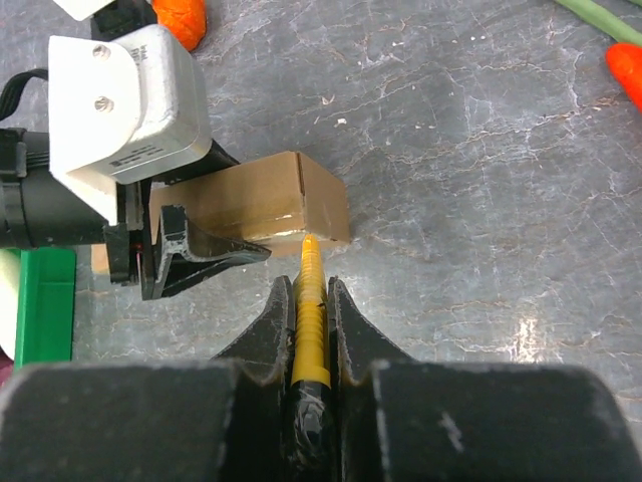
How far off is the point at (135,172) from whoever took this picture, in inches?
Approximately 5.5 inches.
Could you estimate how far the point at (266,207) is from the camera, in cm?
The camera is 24.4 centimeters from the point at (266,207).
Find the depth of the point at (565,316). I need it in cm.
Close to 26.0 centimeters.
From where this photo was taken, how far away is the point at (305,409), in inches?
About 3.2 inches from the camera.
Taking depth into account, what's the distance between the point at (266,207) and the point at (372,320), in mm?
It comes to 128 millimeters.
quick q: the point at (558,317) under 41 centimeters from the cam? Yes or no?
yes
